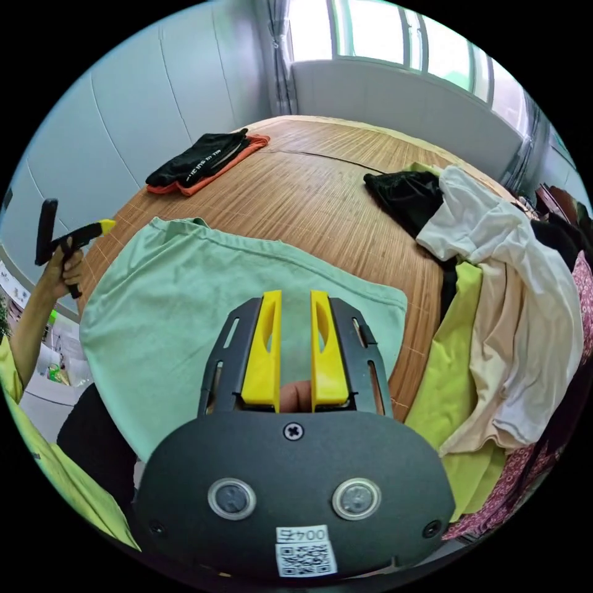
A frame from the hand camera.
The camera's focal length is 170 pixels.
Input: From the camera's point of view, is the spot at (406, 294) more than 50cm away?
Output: No
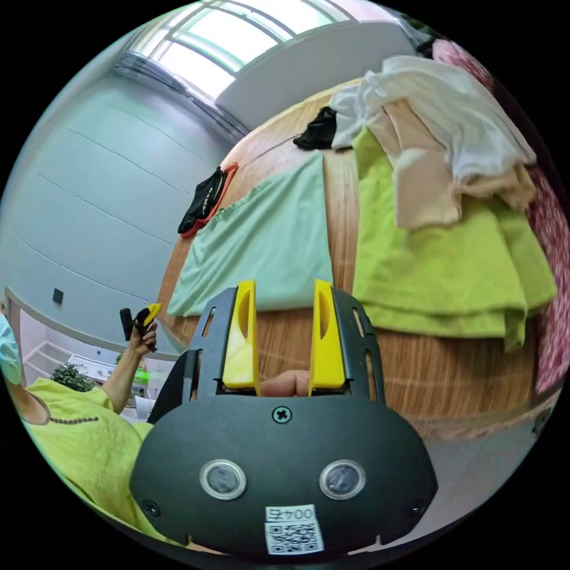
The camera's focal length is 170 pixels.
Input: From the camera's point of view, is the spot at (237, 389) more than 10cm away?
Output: No
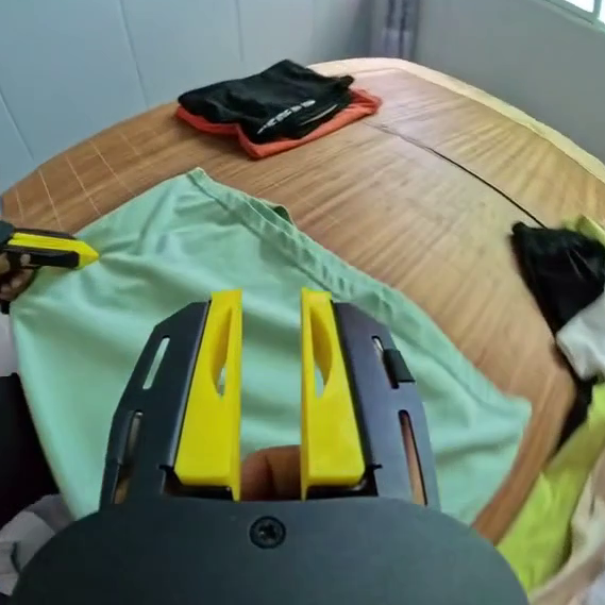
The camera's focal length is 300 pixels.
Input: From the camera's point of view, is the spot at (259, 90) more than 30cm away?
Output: Yes
